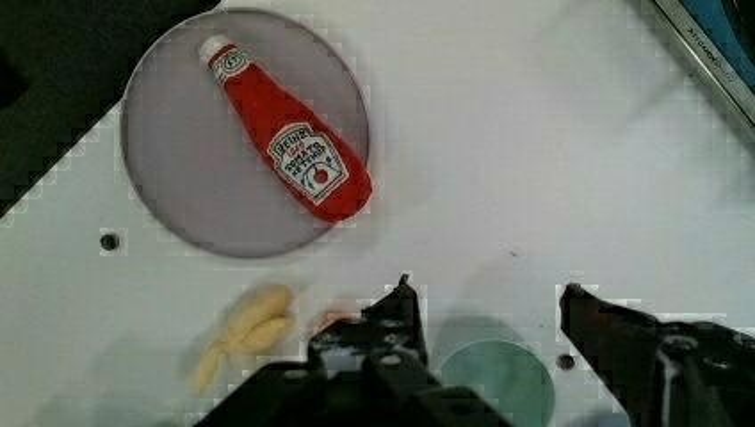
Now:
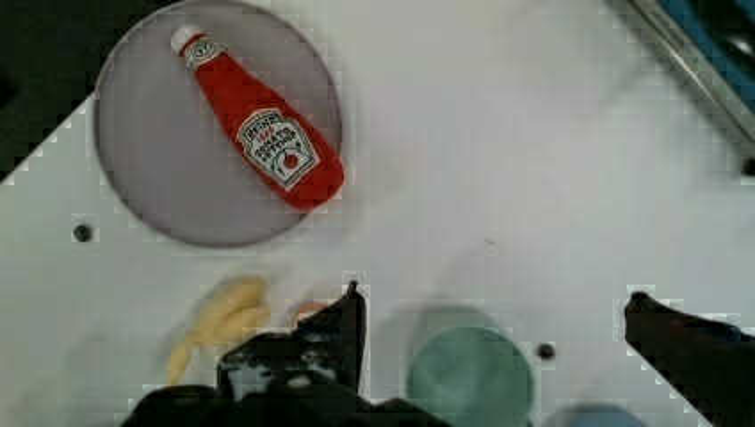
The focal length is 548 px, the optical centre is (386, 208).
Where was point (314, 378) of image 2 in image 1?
on the gripper
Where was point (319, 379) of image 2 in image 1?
on the gripper
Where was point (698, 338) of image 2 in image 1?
on the gripper
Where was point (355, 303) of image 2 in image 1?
on the gripper
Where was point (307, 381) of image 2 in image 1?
on the gripper
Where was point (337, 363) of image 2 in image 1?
on the gripper
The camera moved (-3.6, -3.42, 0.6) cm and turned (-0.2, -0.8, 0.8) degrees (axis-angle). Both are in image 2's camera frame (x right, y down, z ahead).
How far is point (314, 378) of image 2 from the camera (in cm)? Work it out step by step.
Same point in image 1: it moves with the camera, so can't triangulate
Depth by eye ≈ 10.0 cm
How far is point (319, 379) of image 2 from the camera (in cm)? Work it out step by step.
Same point in image 1: it moves with the camera, so can't triangulate
Depth by eye ≈ 10.0 cm
